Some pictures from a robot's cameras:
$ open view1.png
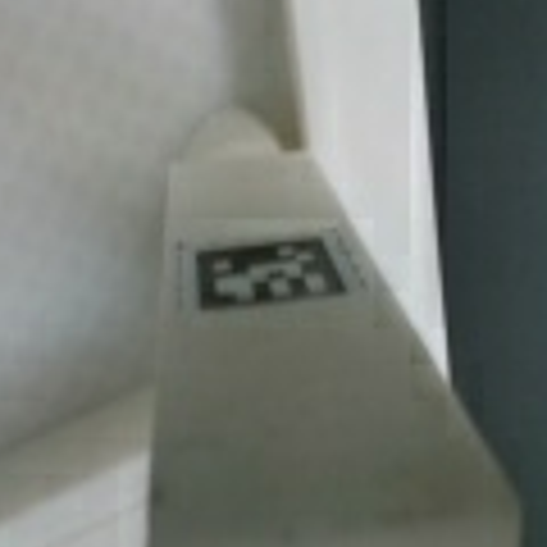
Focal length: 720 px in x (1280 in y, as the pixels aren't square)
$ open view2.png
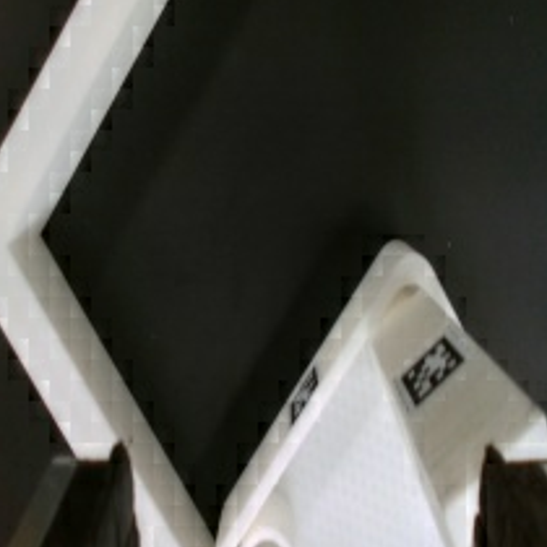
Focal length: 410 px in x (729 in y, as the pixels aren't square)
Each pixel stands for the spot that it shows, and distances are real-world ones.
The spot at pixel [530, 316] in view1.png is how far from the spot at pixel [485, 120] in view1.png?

Roughly 0.037 m.

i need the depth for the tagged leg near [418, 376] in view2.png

Roughly 0.172 m.

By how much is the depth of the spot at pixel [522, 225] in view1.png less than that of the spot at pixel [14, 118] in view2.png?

0.033 m.

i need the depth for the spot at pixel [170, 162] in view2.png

Roughly 0.237 m.

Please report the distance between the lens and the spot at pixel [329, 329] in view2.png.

Roughly 0.242 m.

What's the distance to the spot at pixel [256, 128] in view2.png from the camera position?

Roughly 0.233 m.

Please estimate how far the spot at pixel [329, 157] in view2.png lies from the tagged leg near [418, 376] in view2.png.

Roughly 0.091 m.

